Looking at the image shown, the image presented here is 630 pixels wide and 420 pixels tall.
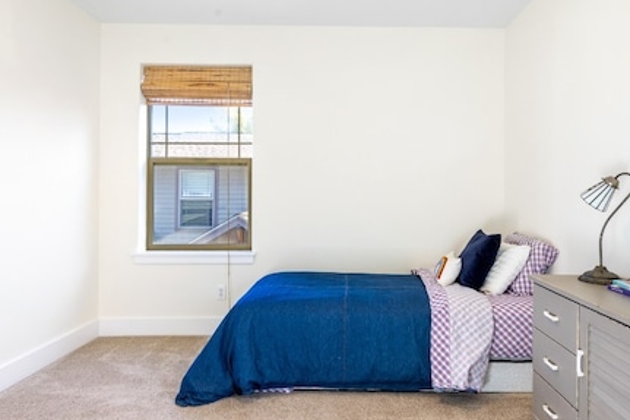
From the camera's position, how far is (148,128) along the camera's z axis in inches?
156

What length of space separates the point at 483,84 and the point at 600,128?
1.54 m

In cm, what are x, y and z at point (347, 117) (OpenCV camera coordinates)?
(28, -76, 373)

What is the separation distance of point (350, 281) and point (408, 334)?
2.33ft

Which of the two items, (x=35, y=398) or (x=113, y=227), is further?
(x=113, y=227)

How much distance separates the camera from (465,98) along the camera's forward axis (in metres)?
3.67

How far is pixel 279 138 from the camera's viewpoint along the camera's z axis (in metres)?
3.76

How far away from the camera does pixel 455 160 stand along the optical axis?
3.68m

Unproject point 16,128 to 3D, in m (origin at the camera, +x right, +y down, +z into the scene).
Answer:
(-1.77, -0.49, 2.87)

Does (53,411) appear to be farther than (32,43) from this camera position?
No

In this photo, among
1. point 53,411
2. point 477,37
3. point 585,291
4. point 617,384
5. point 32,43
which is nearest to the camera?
point 617,384

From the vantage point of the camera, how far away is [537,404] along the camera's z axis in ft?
6.61

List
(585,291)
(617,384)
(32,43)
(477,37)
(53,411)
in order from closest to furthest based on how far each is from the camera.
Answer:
1. (617,384)
2. (585,291)
3. (53,411)
4. (32,43)
5. (477,37)

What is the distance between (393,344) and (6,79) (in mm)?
2697

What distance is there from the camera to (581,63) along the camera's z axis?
7.95 feet

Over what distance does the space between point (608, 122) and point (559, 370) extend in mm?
1247

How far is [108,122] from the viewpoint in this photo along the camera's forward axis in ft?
12.6

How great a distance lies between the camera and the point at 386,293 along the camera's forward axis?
2.74m

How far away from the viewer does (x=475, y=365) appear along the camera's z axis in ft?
8.05

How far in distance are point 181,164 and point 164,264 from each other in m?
0.84

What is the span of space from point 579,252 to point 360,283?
53.2 inches

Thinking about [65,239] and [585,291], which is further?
[65,239]

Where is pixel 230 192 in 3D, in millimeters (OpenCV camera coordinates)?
(-703, -153, 3946)
